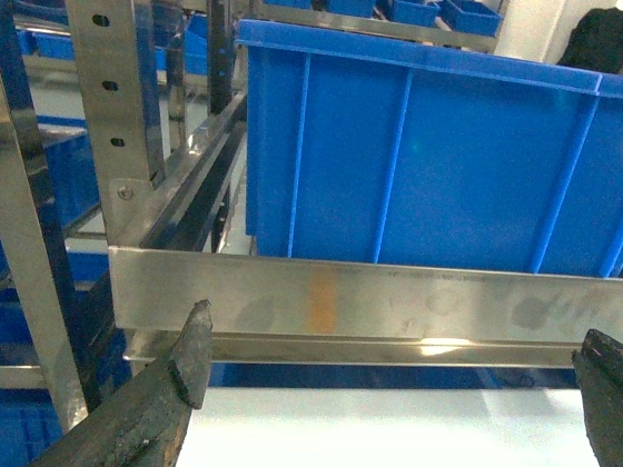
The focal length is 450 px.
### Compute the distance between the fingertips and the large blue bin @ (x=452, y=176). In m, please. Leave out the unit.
0.249

